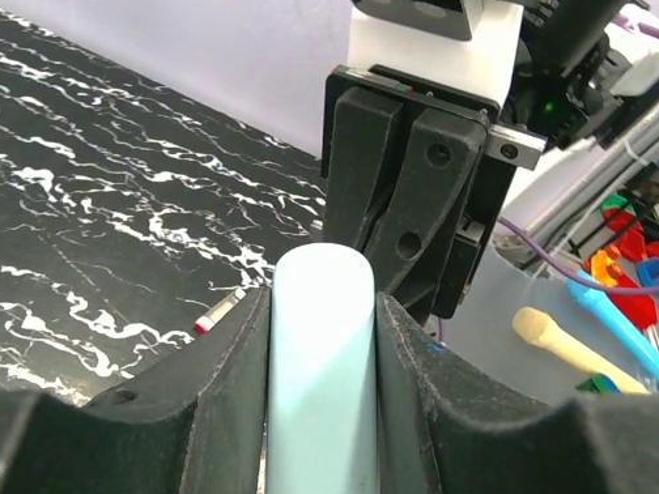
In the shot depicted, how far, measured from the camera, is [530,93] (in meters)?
0.24

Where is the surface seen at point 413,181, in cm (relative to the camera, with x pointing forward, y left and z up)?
(17.2, -2.8, 2.2)

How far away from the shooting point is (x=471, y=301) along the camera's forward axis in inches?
29.02

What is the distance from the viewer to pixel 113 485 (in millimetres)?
42

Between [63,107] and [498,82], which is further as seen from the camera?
[63,107]

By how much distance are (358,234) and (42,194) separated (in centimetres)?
50.0

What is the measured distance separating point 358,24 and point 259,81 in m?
0.61

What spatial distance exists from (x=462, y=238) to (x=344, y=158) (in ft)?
0.19

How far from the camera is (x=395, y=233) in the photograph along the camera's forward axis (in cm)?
17.9

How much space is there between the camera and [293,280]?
135mm

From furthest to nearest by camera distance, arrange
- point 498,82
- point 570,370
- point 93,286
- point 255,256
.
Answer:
point 570,370
point 255,256
point 93,286
point 498,82

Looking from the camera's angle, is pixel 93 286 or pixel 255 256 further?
pixel 255 256

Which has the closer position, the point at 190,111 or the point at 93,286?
the point at 93,286

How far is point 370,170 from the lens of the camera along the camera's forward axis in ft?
0.58

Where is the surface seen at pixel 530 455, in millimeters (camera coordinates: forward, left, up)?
(40, -16, -16)

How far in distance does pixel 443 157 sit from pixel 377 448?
0.304ft

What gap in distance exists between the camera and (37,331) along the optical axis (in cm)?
46.7

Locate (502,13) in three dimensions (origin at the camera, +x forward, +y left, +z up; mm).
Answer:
(153, -53, 71)

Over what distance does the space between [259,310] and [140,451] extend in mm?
76

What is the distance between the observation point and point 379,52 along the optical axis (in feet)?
0.60

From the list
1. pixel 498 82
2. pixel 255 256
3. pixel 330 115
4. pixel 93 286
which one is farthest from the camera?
pixel 255 256

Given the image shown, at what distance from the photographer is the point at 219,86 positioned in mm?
777

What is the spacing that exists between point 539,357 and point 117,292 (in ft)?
1.85
